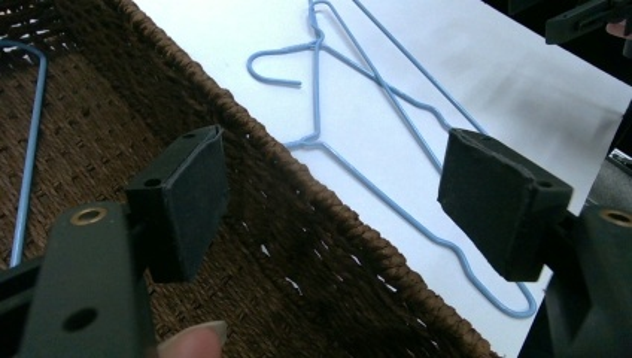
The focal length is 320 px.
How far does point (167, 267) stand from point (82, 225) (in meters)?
0.021

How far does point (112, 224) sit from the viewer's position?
0.068 metres

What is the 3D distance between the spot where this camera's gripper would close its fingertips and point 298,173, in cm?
2.4

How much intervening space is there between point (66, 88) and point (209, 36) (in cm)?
14.4

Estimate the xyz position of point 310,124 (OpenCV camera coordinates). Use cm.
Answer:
(-0.5, -5.2, 30.6)

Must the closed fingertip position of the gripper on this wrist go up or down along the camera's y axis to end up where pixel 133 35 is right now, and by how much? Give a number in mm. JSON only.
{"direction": "up", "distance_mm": 73}

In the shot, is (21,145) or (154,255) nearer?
(154,255)

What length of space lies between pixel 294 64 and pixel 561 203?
310 millimetres

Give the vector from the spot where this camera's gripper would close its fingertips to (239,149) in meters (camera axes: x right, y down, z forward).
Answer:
(-0.041, -0.009, 0.047)

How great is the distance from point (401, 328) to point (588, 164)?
0.358 metres

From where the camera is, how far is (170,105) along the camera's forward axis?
0.640 feet

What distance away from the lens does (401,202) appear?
0.279 metres

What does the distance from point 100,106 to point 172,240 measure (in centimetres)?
24.6

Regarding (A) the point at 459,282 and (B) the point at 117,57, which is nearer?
(B) the point at 117,57

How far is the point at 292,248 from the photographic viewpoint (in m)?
0.175

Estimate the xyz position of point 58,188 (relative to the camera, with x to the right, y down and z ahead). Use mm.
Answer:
(-178, 6, 222)

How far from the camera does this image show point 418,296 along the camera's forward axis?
11.1 centimetres

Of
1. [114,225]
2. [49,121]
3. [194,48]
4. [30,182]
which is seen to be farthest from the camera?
[194,48]

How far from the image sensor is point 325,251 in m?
0.146

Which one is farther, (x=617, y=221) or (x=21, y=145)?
(x=21, y=145)

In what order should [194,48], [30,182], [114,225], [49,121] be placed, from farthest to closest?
[194,48] → [49,121] → [30,182] → [114,225]

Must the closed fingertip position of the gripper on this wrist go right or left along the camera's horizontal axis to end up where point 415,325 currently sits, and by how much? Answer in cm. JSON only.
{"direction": "right", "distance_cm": 3.3}

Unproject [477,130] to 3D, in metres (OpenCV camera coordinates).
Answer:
(0.176, -0.053, 0.352)

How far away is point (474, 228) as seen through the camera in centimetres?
9.7

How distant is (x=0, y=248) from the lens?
195 mm

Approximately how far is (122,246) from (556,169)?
408mm

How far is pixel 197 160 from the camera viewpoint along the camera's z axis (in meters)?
0.088
